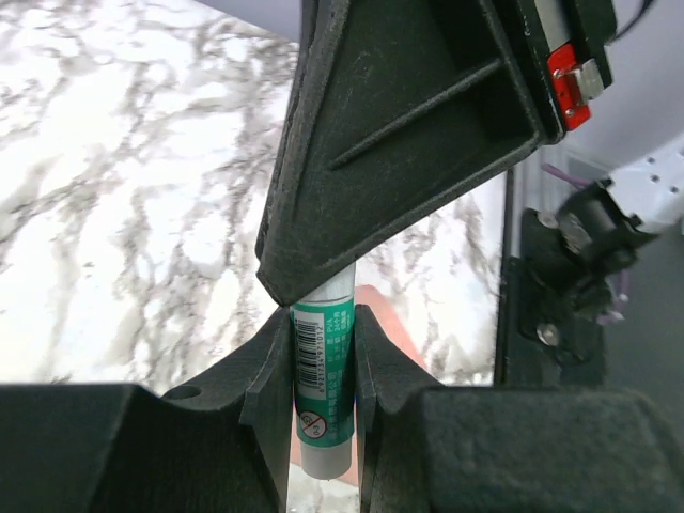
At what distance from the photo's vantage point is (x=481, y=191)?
0.591 meters

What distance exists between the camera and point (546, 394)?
33mm

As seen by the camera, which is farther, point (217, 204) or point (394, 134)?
point (217, 204)

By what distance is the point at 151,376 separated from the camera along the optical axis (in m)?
0.357

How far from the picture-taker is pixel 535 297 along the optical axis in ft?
1.659

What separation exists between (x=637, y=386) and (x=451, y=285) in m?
0.248

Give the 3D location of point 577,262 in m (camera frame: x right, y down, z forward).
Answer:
(0.260, 0.001, 0.466)

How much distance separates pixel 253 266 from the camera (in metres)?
0.435

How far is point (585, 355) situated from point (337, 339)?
478mm

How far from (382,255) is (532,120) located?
1.257 feet

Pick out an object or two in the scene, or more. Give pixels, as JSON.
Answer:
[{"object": "green-labelled glue stick", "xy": [323, 374]}]

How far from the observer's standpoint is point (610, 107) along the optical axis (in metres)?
0.650

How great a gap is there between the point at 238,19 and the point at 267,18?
1.74 inches

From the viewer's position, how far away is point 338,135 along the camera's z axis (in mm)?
105

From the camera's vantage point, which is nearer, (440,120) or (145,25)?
(440,120)

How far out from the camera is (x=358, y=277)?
0.463 metres

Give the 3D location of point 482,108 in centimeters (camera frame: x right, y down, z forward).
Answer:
(3.6, -4.1, 11.1)

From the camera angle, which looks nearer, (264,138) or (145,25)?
(264,138)
